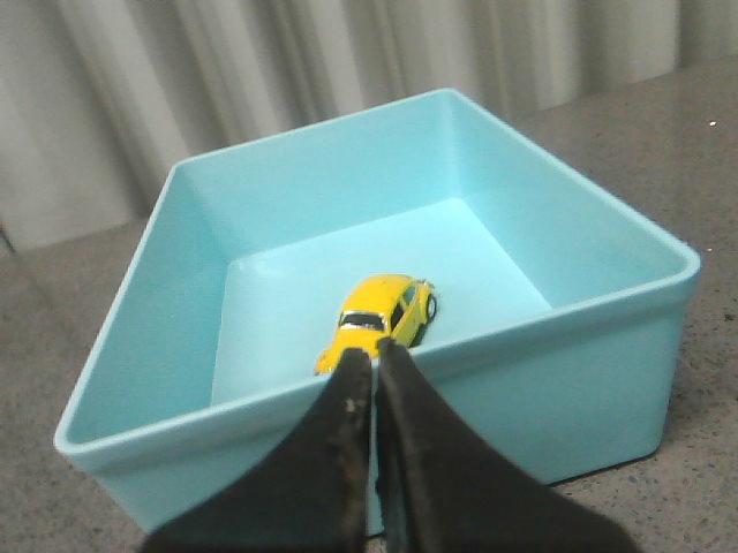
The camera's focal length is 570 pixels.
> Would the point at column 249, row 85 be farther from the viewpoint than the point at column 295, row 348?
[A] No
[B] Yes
B
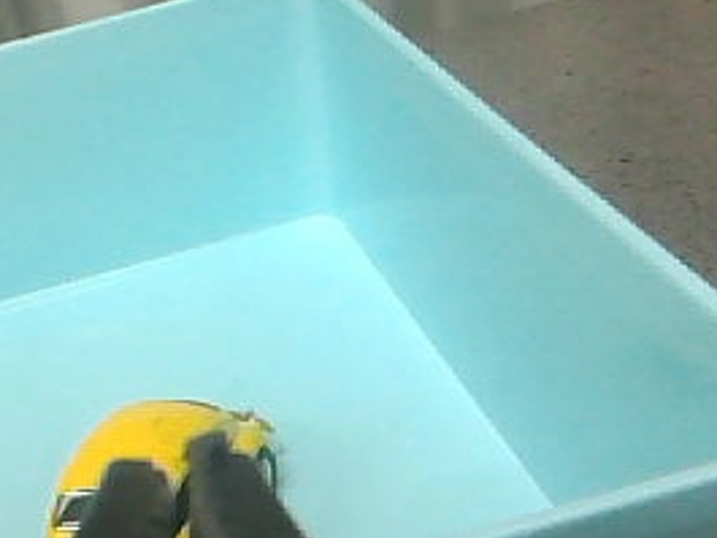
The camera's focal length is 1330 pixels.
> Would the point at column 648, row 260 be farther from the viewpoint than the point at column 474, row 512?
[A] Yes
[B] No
B
